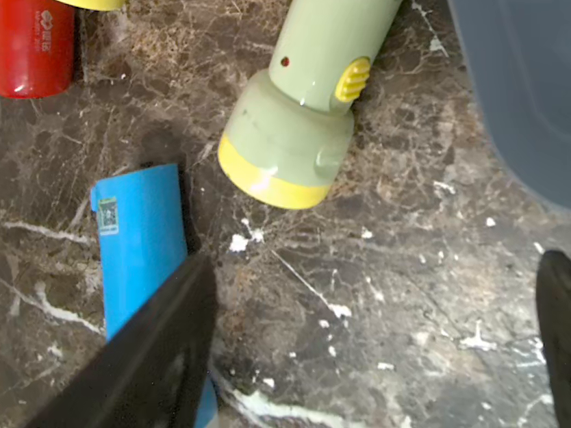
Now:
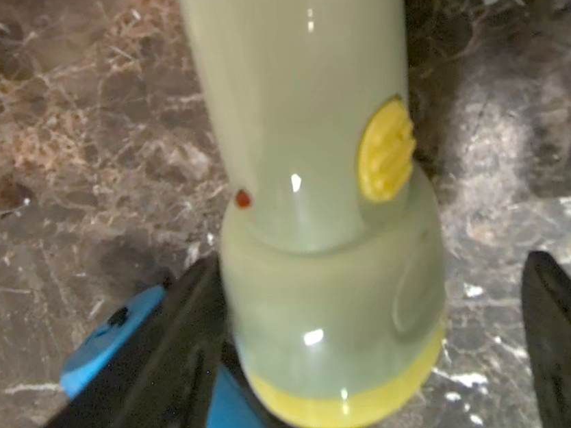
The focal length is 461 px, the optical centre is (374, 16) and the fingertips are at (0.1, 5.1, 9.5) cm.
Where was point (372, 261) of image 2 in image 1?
[324, 124]
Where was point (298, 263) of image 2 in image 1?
[292, 104]
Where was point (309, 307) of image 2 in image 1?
[289, 130]
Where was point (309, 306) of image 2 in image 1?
[289, 130]
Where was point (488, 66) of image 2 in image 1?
[421, 84]
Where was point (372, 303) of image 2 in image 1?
[314, 140]
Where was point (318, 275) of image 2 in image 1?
[298, 114]
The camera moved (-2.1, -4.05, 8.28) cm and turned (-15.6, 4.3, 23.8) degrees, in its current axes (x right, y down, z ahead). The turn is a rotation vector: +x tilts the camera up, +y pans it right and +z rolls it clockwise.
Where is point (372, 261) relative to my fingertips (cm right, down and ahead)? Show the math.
In image 1: (324, 124)
Lens distortion: small
With the camera's turn undone = (324, 124) rotated by (15.6, -4.3, -23.8) degrees = (313, 18)
Disparity in y = 18 - 261 = -243 px
Pixels from centre = 18 - 16 = 2 px
Depth = (focal length · move down - pixels from centre · move ahead) / disparity = (461 · (-4.05) - 2 · 8.28) / (-243) = (-1867.05 - 16.56) / (-243) = -1883.61 / (-243) = 7.8 cm
Right of the camera ≈ 0.0 cm
Down from the camera ≈ 3.9 cm
Offset = (right, down, depth) - fingertips = (0.0, 3.9, 7.8) - (0.1, 5.1, 9.5) = (-0.1, -1.2, -1.7) cm
Is that point where the fingertips would close? no
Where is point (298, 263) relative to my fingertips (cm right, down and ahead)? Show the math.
In image 1: (292, 104)
Lens distortion: small
With the camera's turn undone = (292, 104) rotated by (15.6, -4.3, -23.8) degrees = (276, 14)
Disparity in y = 14 - 263 = -249 px
Pixels from centre = 14 - 16 = -2 px
Depth = (focal length · move down - pixels from centre · move ahead) / disparity = (461 · (-4.05) - (-2) · 8.28) / (-249) = (-1867.05 - (-16.56)) / (-249) = -1850.49 / (-249) = 7.4 cm
Right of the camera ≈ -1.2 cm
Down from the camera ≈ 3.7 cm
Offset = (right, down, depth) - fingertips = (-1.2, 3.7, 7.4) - (0.1, 5.1, 9.5) = (-1.3, -1.4, -2.1) cm
Is that point where the fingertips would close? no
